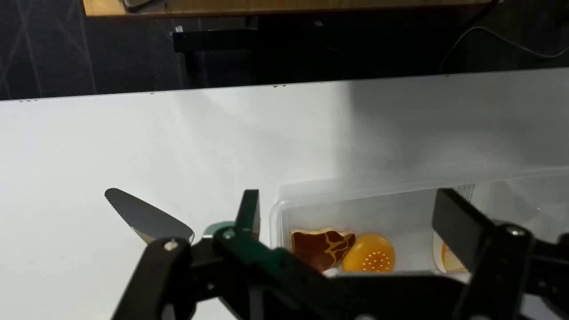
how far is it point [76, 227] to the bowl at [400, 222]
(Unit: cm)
38.5cm
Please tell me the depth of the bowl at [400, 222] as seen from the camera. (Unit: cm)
42.4cm
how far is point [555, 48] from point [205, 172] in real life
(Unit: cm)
179.0cm
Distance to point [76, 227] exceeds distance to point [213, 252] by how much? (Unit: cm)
24.9cm
